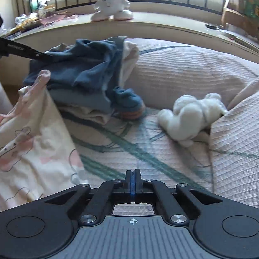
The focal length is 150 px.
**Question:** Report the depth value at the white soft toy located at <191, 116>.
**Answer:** The white soft toy located at <191, 116> has a depth from the camera of 8.8in.

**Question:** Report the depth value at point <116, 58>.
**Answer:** Point <116, 58> has a depth from the camera of 11.1in.

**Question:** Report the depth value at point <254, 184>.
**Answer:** Point <254, 184> has a depth from the camera of 5.2in.

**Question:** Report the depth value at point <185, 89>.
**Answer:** Point <185, 89> has a depth from the camera of 12.9in.

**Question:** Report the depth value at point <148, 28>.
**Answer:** Point <148, 28> has a depth from the camera of 20.8in.

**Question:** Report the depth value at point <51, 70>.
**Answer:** Point <51, 70> has a depth from the camera of 12.9in.

